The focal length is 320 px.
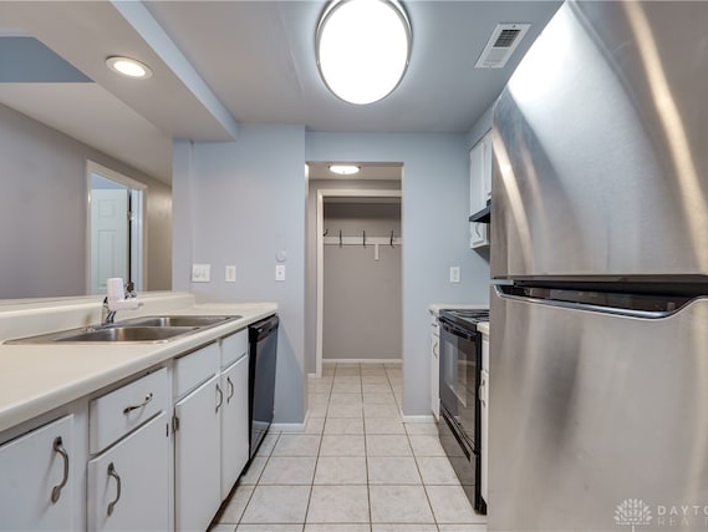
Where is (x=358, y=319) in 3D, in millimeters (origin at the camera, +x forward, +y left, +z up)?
(4273, -69, -707)

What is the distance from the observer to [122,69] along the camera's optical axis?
155 cm

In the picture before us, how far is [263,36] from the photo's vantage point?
5.02ft

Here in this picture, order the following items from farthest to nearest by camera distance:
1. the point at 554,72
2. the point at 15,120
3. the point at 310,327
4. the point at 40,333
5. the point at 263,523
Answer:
the point at 310,327
the point at 15,120
the point at 263,523
the point at 40,333
the point at 554,72

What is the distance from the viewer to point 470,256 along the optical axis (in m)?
2.59

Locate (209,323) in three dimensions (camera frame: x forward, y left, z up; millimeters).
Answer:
(1795, 796, -317)

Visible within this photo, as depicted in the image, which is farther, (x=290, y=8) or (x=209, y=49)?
(x=209, y=49)

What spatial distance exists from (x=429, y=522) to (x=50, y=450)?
152 centimetres

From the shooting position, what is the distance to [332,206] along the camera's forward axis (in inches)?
168

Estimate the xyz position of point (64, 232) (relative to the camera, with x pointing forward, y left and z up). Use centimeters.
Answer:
(263, 234, 27)

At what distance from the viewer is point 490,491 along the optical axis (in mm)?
778

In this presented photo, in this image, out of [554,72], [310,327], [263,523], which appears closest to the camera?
[554,72]

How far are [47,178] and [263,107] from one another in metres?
1.83

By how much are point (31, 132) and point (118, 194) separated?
103cm

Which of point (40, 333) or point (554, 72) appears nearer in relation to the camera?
point (554, 72)

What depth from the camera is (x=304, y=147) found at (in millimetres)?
2494

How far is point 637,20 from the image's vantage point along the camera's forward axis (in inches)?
15.1

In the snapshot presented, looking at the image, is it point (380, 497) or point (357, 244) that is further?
point (357, 244)

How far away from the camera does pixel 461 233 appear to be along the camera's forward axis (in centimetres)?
260

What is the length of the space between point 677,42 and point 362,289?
3984 mm

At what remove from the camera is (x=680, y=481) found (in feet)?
1.13

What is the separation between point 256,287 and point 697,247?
242 cm

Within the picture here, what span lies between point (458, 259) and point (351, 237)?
191cm
